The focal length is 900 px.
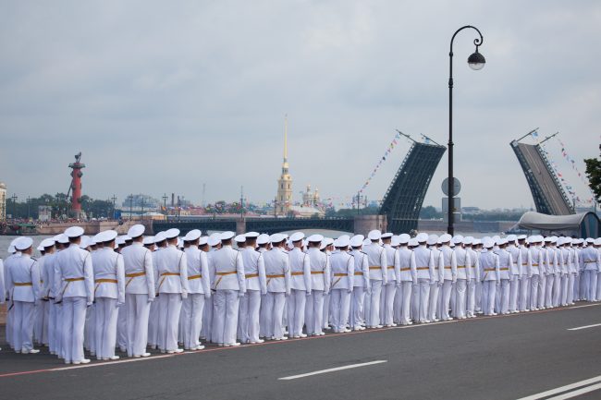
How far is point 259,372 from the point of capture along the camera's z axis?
10766 mm

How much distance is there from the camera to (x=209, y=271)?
1434 cm

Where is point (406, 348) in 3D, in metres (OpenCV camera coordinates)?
(1.57, 2.20, 13.26)

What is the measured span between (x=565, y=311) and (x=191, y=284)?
11.3 metres

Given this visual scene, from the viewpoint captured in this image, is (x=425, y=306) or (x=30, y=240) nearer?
(x=30, y=240)

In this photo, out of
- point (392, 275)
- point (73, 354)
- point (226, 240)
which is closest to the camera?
point (73, 354)

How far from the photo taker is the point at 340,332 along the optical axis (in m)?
16.2

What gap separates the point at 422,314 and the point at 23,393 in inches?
412

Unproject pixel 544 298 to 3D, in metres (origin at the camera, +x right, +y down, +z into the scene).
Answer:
(6.30, 2.56, 23.19)

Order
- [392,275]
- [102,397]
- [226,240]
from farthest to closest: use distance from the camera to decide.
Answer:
[392,275], [226,240], [102,397]

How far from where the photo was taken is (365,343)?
14062mm

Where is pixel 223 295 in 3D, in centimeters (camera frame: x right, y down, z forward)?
(-122, 150, 1416)

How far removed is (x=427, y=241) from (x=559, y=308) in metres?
6.16

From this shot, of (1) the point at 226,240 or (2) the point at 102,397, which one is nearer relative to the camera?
(2) the point at 102,397

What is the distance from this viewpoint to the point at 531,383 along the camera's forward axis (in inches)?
393

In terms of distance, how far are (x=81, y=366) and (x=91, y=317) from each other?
2.13 meters

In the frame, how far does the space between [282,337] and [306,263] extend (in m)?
1.37

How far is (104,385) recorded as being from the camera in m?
9.84

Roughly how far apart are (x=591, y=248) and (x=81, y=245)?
16.3 metres

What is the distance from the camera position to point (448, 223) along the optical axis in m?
24.0

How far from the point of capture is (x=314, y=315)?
51.9ft

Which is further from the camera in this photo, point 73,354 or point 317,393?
point 73,354

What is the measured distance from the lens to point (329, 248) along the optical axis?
1700cm
